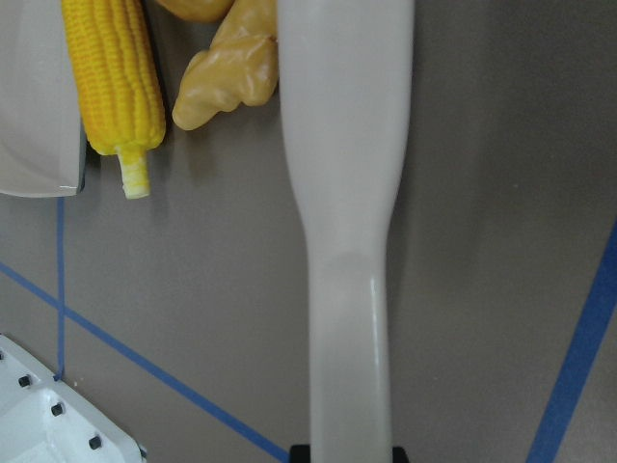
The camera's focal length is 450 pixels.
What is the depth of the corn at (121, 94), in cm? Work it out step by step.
Real size ≈ 4.8 cm
Opposite edges: (79, 103), (158, 87)
Size in pixels = √((158 − 79)² + (103 − 87)²) = 81 px
Distance from the camera = focal length × real size ÷ size in pixels = 450 × 4.8 ÷ 81 = 26.7 cm
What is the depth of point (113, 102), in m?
0.265
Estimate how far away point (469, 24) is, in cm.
18.9
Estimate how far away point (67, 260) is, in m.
0.397
